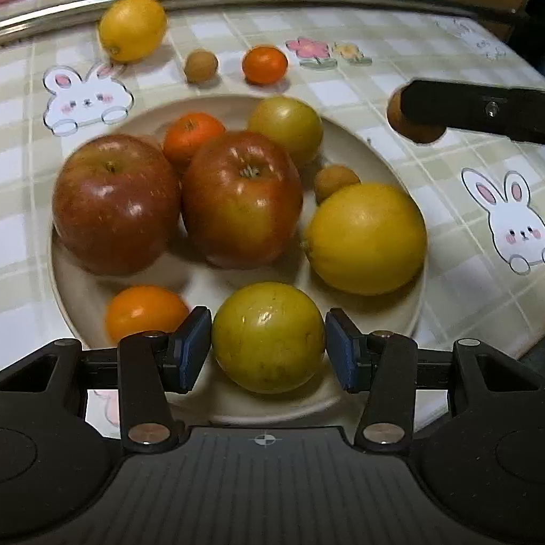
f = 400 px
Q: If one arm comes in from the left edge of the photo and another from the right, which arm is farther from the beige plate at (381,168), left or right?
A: Left
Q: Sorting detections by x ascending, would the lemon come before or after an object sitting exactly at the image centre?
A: Before
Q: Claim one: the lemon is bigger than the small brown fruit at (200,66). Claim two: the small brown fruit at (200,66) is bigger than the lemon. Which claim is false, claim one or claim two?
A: Claim two
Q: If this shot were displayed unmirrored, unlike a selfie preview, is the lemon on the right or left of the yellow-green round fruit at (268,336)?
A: Left
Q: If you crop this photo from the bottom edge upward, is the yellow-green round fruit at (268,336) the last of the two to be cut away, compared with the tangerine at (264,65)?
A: No
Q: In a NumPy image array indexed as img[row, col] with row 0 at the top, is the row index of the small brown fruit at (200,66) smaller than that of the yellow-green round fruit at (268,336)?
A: Yes
